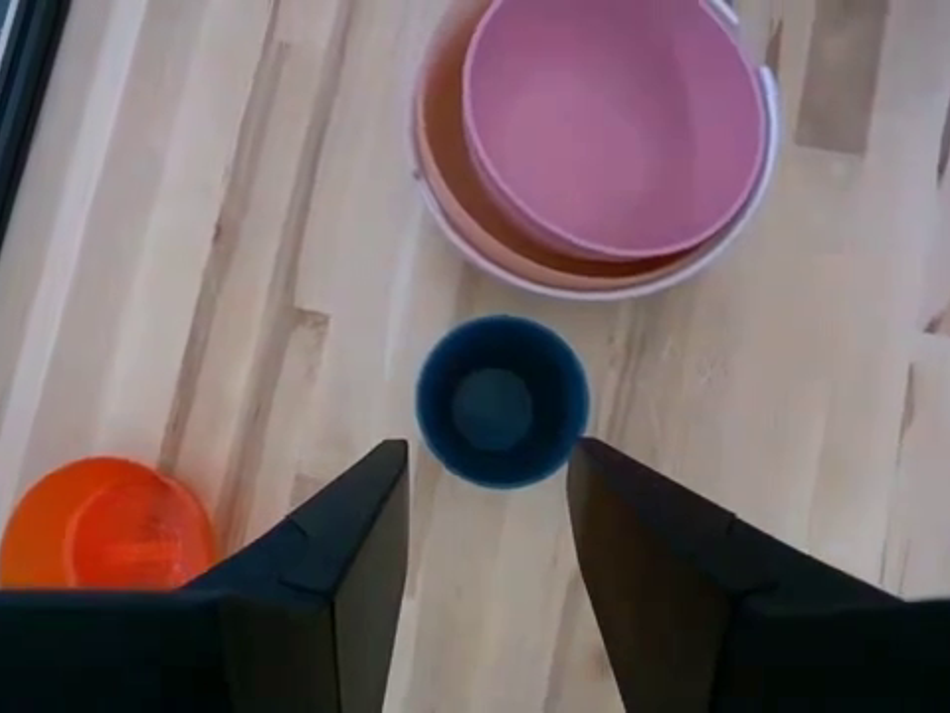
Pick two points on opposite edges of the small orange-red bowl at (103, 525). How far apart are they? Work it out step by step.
True size ~ 11.3 cm
Opposite edges: (8, 522), (210, 522)
Size in the image = 210 - 8 = 202 px
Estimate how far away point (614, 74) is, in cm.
33.3
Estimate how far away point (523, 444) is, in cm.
36.1
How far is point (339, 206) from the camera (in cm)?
41.4
